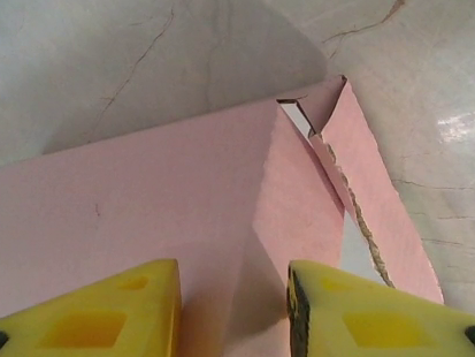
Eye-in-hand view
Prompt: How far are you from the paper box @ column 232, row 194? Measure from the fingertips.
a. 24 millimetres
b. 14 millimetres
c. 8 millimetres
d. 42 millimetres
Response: a.

